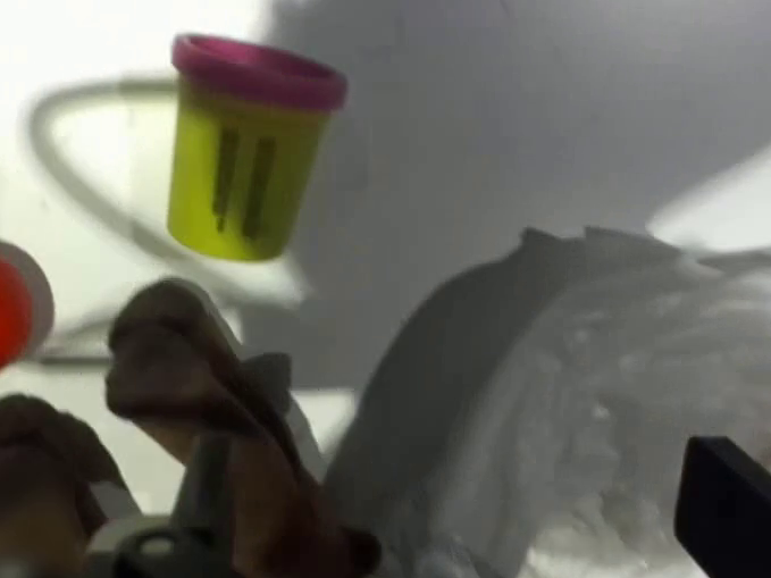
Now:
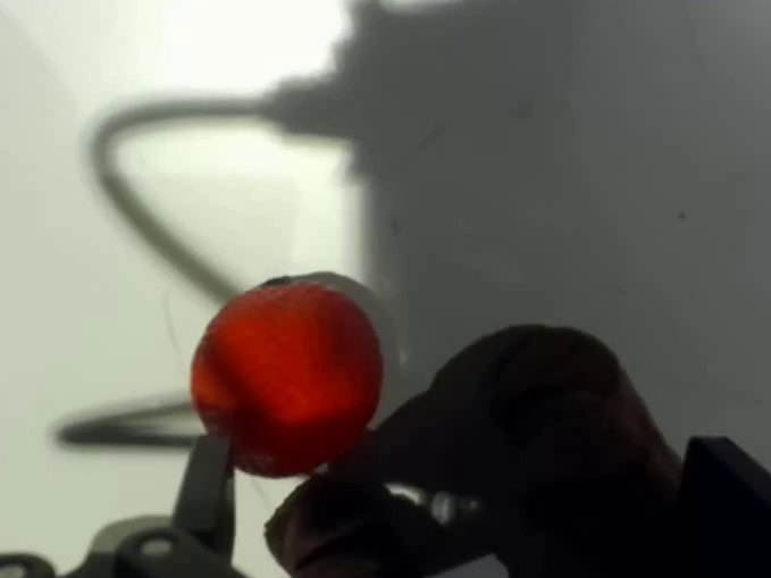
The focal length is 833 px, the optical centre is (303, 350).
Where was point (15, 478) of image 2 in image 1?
out of view
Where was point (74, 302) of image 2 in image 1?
out of view
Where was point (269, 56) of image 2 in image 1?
out of view
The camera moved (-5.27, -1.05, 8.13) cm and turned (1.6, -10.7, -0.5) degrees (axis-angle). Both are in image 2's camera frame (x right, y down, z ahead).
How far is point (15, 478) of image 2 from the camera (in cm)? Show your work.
In image 1: out of view, so can't triangulate
Depth by eye: about 24.2 cm
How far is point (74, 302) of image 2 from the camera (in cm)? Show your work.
In image 1: out of view, so can't triangulate
Depth by eye: about 22.1 cm
